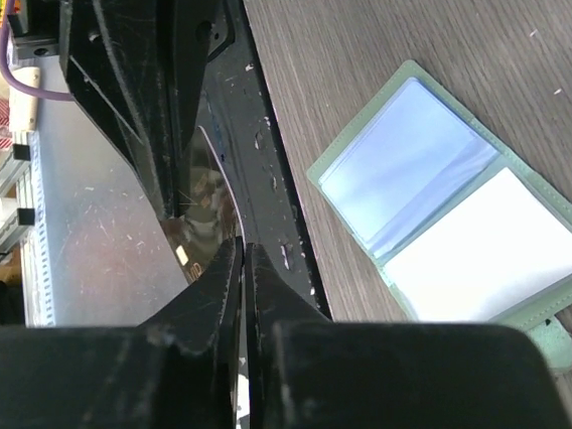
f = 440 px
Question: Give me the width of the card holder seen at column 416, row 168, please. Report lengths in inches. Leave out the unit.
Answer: 4.0

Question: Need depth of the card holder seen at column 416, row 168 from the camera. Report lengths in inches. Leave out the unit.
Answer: 10.1

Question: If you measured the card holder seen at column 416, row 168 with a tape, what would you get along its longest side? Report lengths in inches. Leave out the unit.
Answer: 6.3

